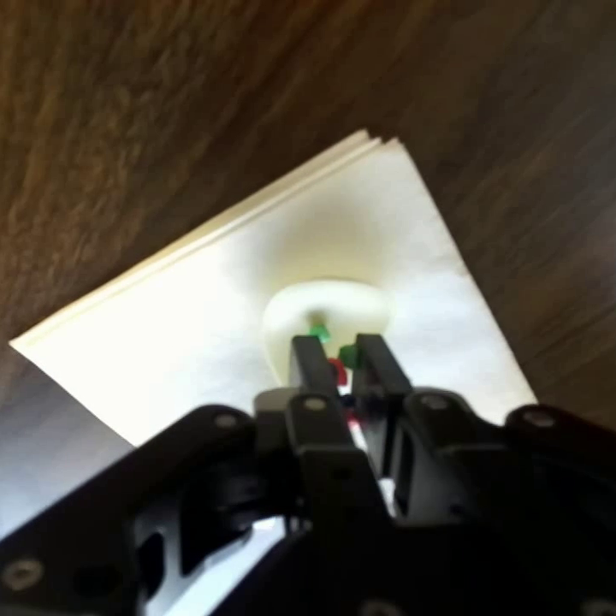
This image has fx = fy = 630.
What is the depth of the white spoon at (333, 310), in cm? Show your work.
True size ≈ 3.8 cm
Edges: (264, 347), (378, 287)
Size in pixels = √((378 − 264)² + (347 − 287)²) = 129 px
Distance = focal length × true size ÷ size in pixels = 630 × 3.8 ÷ 129 = 18.6 cm
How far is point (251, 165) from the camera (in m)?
0.152
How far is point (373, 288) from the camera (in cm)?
17.7
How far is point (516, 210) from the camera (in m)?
0.163
